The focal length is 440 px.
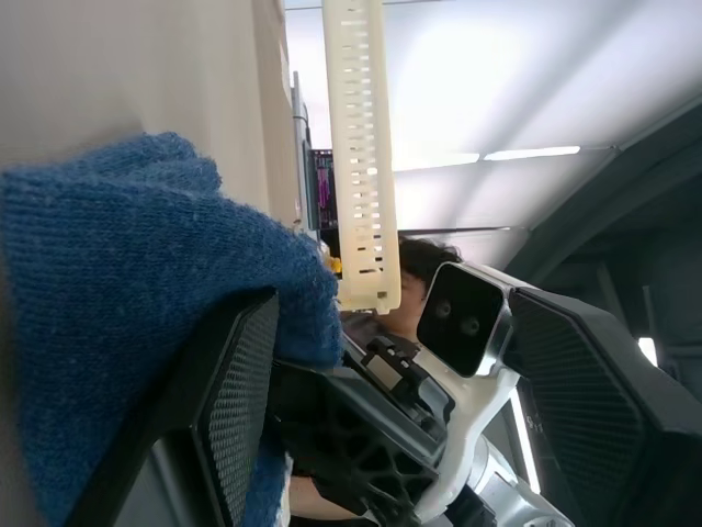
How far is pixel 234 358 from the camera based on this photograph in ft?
0.241

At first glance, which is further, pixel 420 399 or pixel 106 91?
pixel 420 399

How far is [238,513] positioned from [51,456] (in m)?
0.030

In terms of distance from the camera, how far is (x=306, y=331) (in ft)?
0.386

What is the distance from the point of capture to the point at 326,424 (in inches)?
4.86

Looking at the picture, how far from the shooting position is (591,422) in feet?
0.225

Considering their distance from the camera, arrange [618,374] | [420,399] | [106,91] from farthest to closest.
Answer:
[420,399], [106,91], [618,374]

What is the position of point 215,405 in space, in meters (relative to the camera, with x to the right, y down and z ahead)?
(-0.020, 0.021, 0.063)

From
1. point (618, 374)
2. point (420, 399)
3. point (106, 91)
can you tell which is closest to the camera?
point (618, 374)

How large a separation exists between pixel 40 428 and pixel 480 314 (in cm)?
15.0

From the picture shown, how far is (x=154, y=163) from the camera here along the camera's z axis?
9.4 centimetres

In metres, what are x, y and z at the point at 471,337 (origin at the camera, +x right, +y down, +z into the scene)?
(0.049, 0.030, 0.176)

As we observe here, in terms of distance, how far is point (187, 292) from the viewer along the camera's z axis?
7.8cm

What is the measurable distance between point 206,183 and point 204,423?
6.4cm

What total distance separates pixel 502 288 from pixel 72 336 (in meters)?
0.149

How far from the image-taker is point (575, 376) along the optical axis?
0.241 feet

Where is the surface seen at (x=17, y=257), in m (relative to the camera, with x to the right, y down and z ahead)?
(-0.046, -0.001, 0.058)

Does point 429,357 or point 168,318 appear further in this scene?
point 429,357

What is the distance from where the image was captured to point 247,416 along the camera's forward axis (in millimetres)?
79

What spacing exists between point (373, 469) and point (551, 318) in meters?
0.072

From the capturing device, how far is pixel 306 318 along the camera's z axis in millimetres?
115

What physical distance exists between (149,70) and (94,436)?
0.316 feet

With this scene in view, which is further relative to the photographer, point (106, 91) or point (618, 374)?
point (106, 91)
